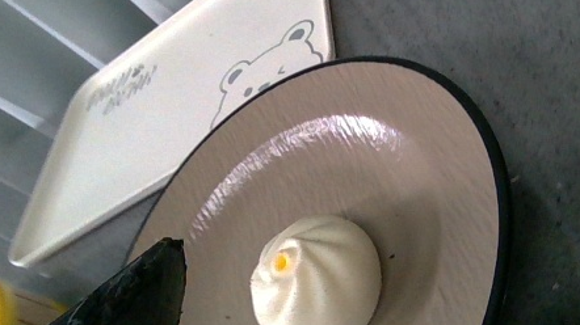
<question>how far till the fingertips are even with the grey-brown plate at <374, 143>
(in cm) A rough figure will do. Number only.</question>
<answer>15</answer>
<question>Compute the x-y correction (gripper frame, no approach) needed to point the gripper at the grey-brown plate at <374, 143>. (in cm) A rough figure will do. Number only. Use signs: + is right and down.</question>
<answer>(1, 6)</answer>
